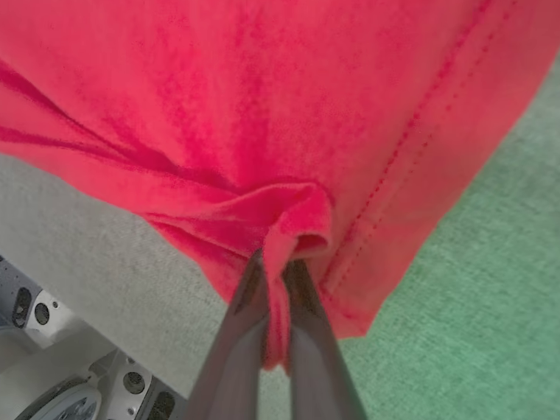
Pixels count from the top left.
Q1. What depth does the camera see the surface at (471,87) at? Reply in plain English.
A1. Roughly 7.4 centimetres.

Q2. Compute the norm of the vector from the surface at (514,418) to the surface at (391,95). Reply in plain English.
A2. Straight line: 9.0 centimetres.

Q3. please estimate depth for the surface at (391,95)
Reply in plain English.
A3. It's 8.0 centimetres away.

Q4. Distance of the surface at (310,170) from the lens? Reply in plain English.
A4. Roughly 9.0 centimetres.

